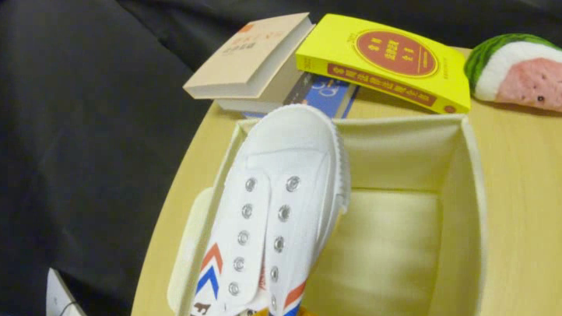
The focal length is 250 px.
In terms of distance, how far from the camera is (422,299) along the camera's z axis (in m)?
0.19

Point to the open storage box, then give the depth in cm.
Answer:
[468, 224], 13.1 cm

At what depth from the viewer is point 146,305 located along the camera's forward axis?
31.5 centimetres

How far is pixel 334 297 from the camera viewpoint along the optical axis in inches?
9.07

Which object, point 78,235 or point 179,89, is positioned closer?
point 78,235

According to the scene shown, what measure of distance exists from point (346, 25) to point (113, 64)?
2.081 feet

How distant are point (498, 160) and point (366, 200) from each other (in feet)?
0.72

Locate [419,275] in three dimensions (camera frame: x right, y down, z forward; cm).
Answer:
(15.0, 13.8, 20.9)

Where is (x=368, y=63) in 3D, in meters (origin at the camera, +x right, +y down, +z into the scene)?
(0.122, -0.162, 0.323)

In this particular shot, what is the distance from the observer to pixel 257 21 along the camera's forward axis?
53.3 cm

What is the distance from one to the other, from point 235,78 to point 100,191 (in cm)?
58.1

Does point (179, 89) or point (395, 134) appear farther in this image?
point (179, 89)

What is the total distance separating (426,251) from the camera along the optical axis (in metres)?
0.22

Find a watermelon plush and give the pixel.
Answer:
(528,73)

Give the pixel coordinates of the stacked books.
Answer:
[329, 61]

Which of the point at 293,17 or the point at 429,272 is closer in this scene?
the point at 429,272

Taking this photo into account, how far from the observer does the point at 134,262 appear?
0.69 m

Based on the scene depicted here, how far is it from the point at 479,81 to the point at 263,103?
1.125 feet

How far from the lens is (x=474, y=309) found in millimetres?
83

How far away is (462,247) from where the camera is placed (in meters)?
0.14

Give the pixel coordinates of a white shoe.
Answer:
[270, 216]
